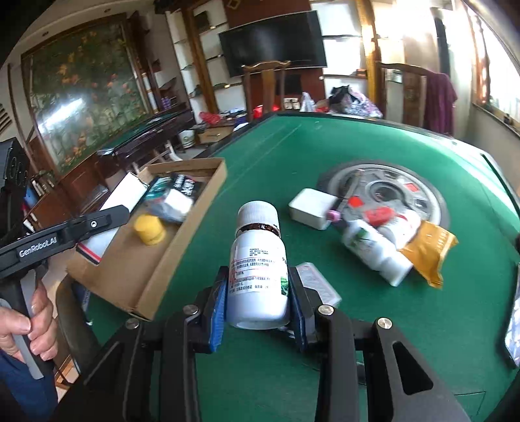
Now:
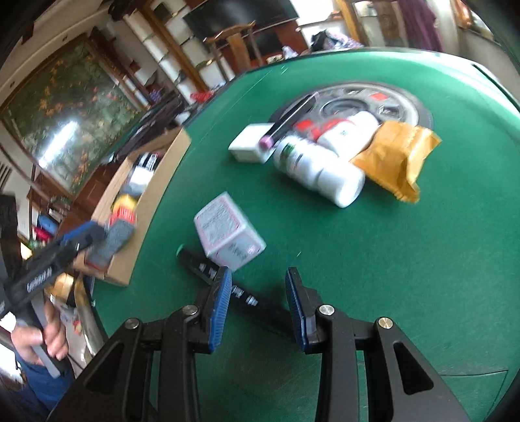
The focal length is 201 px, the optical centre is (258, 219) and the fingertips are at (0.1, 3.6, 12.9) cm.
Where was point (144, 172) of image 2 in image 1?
[180, 196]
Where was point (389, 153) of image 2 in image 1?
[428, 251]
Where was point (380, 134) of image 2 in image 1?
[422, 233]
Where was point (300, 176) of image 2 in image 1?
[369, 257]
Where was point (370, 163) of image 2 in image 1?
[414, 256]
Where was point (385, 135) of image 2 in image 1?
[425, 235]
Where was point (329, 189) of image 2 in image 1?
[391, 274]
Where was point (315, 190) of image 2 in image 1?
[377, 270]
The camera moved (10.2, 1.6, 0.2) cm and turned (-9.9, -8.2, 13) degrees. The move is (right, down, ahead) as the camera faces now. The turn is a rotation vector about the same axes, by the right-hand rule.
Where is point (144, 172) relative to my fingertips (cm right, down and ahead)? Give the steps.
Same point in image 1: (180, 196)
Lens distortion: too large to triangulate
Estimated depth ≈ 28.2 cm
Right of the camera ≈ -18.5 cm
Down from the camera ≈ -7.7 cm
From the fingertips = (right, down, depth) − fingertips = (-18.5, -7.7, 28.2) − (0.1, 3.6, 12.9) = (-18.6, -11.3, 15.3) cm
Is that point where the fingertips would close? no
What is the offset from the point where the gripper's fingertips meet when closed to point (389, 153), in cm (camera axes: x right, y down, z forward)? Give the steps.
Same point in image 1: (428, 251)
Lens distortion: too large to triangulate
Estimated depth ≈ 12.3 cm
Right of the camera ≈ 10.1 cm
Down from the camera ≈ -5.1 cm
From the fingertips = (right, down, depth) − fingertips = (10.1, -5.1, 12.3) − (0.1, 3.6, 12.9) = (10.0, -8.7, -0.6) cm
Is that point where the fingertips would close? no
